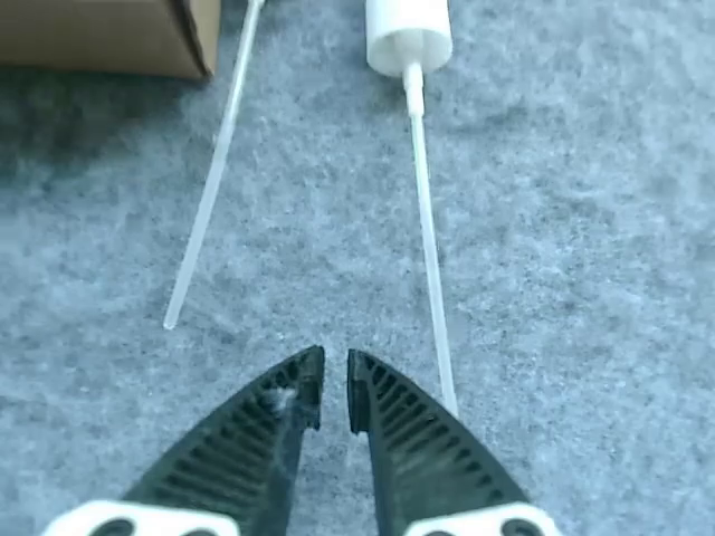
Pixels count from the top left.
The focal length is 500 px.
Operator: From this vantage point, how far off is the spot at (645,208)?
Robot: 14.6 centimetres
Operator: distance camera the spot at (355,310)
Robot: 13.6 centimetres
Operator: Determine the distance from the spot at (355,310) to the spot at (136,351).
Robot: 5.7 centimetres
Operator: What depth would a depth sensor at the camera report for the spot at (24,31)?
Robot: 11.6 centimetres
Operator: Tell me how far into the scene the spot at (434,29) sits, measured from the camera.
Robot: 13.3 centimetres
Operator: What distance separates the spot at (136,351) from the camera?
Robot: 13.0 centimetres
